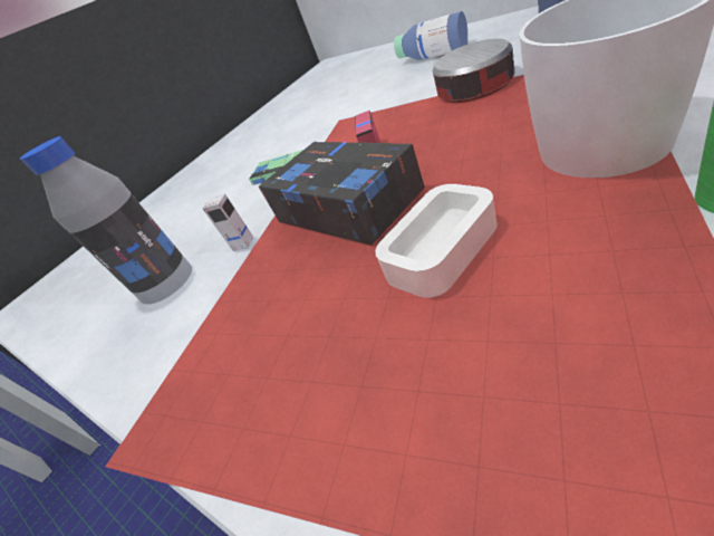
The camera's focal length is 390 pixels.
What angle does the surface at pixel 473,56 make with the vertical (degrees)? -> 90
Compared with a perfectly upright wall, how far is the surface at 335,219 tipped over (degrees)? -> 0
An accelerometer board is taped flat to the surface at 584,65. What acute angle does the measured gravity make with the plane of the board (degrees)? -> 2
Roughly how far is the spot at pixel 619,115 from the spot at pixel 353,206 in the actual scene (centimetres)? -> 16.8
